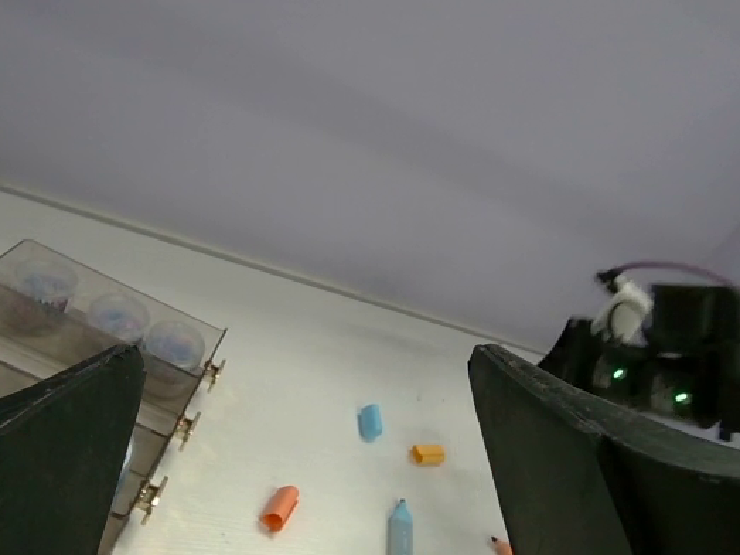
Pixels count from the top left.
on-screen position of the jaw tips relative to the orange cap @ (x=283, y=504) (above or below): above
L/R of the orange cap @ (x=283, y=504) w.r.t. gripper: left
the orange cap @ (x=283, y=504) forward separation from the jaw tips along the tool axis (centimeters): 8.7
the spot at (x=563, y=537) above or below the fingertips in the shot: below
